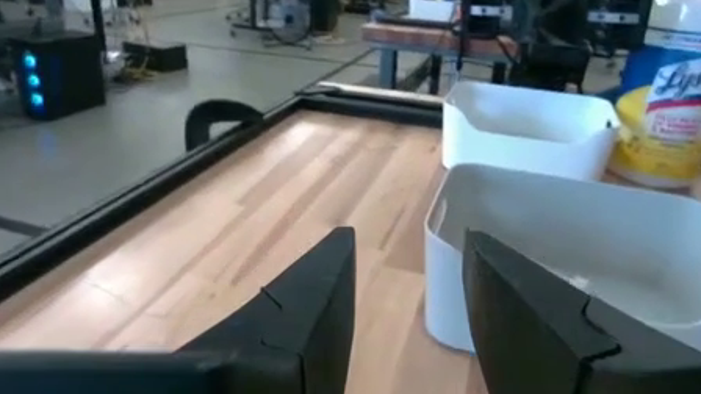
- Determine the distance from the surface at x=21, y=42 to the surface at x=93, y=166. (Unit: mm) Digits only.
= 1171
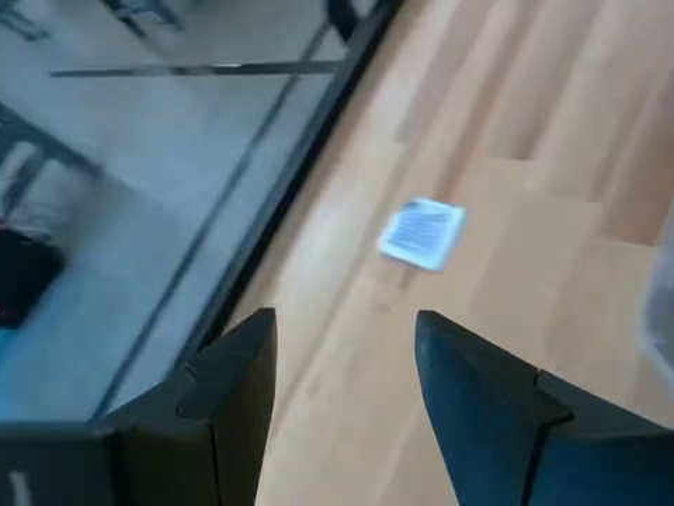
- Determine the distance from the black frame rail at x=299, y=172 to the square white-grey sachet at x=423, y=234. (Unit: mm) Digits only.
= 141
